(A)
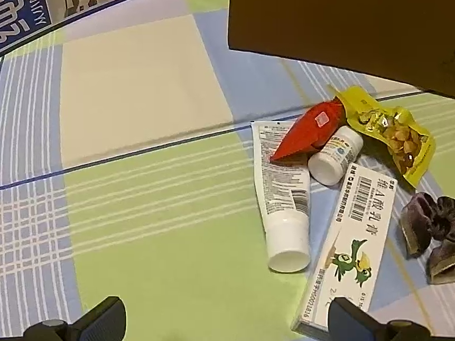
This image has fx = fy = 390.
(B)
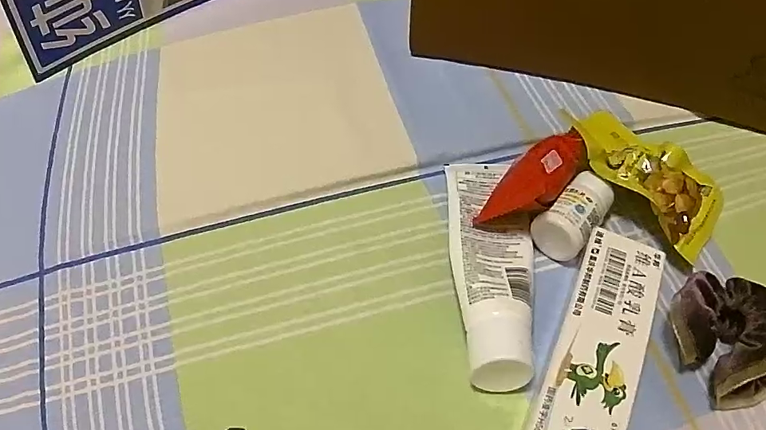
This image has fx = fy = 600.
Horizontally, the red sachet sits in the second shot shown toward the right.
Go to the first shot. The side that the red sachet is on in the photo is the right.
